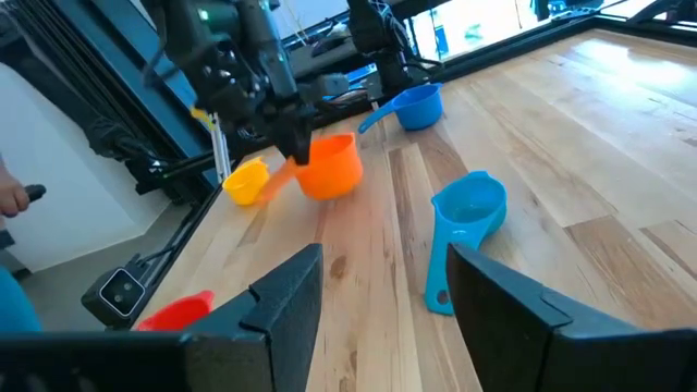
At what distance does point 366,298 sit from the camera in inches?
11.81

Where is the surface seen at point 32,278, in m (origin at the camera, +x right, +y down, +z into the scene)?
(-2.856, 0.709, 3.079)

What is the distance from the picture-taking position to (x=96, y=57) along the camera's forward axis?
7.869 feet

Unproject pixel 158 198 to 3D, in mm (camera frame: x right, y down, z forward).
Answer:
(-1840, 8, 3270)

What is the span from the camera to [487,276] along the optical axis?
80mm

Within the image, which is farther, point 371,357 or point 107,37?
point 107,37

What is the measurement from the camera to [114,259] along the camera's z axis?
2.77 m

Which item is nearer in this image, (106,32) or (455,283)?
(455,283)

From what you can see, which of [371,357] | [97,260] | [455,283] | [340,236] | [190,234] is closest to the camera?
[455,283]

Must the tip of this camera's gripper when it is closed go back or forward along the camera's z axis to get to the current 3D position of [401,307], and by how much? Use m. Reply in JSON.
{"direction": "forward", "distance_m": 0.170}

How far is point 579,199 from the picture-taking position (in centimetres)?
30.3

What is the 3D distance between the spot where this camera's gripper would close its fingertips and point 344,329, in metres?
0.19

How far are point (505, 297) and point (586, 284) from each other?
21.1cm

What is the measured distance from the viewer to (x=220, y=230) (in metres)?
0.51

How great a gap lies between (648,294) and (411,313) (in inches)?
5.98

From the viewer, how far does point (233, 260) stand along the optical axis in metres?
0.43

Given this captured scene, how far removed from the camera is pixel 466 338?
92mm

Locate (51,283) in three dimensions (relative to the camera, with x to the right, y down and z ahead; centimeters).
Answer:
(-245.5, 69.3, 281.6)

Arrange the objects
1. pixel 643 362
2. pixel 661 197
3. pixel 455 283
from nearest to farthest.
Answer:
1. pixel 643 362
2. pixel 455 283
3. pixel 661 197

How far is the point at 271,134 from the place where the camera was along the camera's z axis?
1.414 ft

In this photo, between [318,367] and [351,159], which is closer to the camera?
[318,367]

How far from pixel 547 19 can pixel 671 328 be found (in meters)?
0.74

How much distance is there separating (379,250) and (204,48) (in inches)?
10.20

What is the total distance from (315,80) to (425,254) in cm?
21.0

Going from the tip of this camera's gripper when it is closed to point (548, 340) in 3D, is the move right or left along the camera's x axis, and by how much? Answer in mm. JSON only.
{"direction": "right", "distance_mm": 22}

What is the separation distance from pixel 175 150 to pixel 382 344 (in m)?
2.96

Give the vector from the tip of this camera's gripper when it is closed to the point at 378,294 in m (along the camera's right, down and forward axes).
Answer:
(0.009, 0.063, 0.189)
